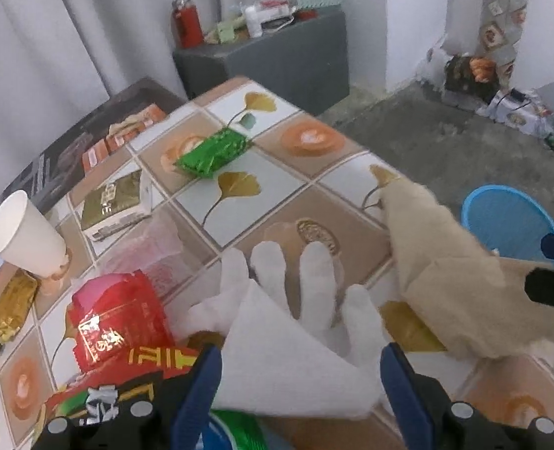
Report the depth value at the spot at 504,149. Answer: About 0.91 metres
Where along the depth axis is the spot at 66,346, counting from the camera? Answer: About 0.21 metres
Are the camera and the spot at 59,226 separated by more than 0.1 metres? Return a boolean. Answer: True
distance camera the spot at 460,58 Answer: About 0.98 metres
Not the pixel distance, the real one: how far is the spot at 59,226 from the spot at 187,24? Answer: About 0.82 metres
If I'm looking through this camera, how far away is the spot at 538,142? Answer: About 0.92 metres
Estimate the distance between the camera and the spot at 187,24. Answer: About 0.81 metres
